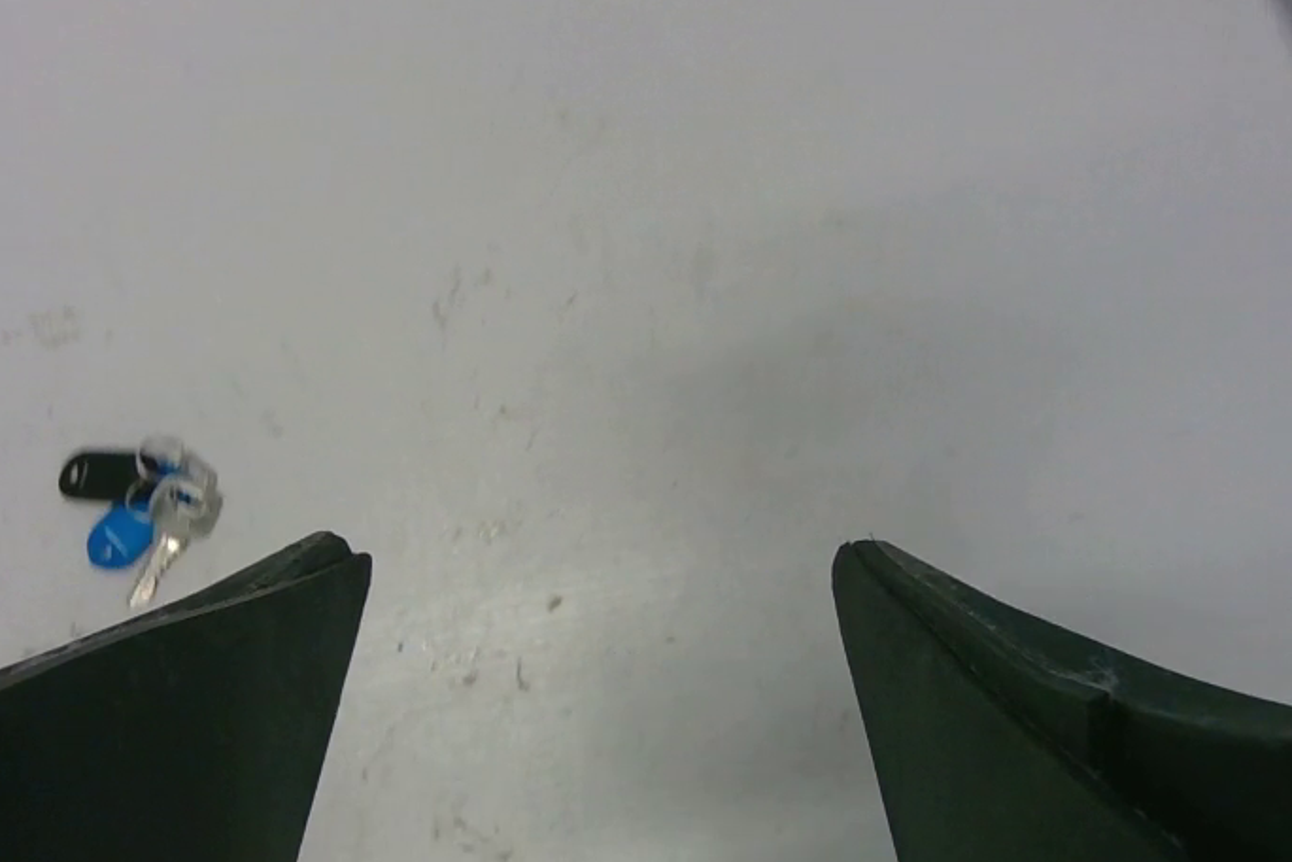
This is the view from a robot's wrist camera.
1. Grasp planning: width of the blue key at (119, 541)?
0.027 metres.
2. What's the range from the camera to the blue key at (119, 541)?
0.322 metres.
